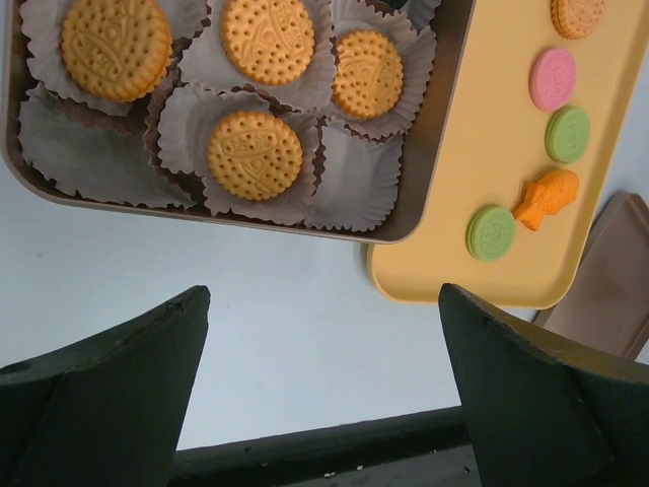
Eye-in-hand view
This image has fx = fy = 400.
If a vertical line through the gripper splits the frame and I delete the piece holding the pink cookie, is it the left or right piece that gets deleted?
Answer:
Right.
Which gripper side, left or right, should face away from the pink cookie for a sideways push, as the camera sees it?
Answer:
Left.
